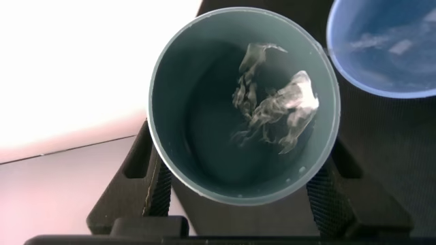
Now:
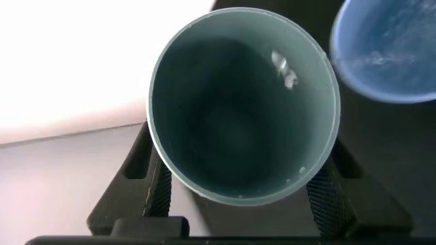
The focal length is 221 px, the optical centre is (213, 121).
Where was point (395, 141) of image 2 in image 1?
[396, 139]
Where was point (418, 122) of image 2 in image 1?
[419, 117]
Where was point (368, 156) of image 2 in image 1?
[370, 157]
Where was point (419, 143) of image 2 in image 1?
[422, 139]
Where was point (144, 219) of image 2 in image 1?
on the gripper
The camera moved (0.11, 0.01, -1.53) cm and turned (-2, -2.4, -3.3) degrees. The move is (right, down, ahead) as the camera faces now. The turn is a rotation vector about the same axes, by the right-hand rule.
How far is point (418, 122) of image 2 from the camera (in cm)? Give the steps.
In image 1: (419, 117)
Lens distortion: small
With the camera's turn undone = (419, 117) rotated by (2, 2.4, 3.3) degrees = (437, 122)
Shift in x = 437 - 418 = 19 px
Pixels from centre = 437 - 213 = 224 px
Depth = (focal length · move right - pixels from centre · move ahead) / shift = (221 · 0.11 - 224 · (-1.53)) / 19 = (24.31 - (-342.72)) / 19 = 367.03 / 19 = 19.3 cm
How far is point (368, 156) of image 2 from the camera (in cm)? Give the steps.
In image 1: (370, 157)
Lens distortion: small
With the camera's turn undone = (370, 157) rotated by (2, 2.4, 3.3) degrees = (381, 160)
Shift in x = 381 - 368 = 13 px
Pixels from centre = 381 - 213 = 168 px
Depth = (focal length · move right - pixels from centre · move ahead) / shift = (221 · 0.11 - 168 · (-1.53)) / 13 = (24.31 - (-257.04)) / 13 = 281.35 / 13 = 21.6 cm
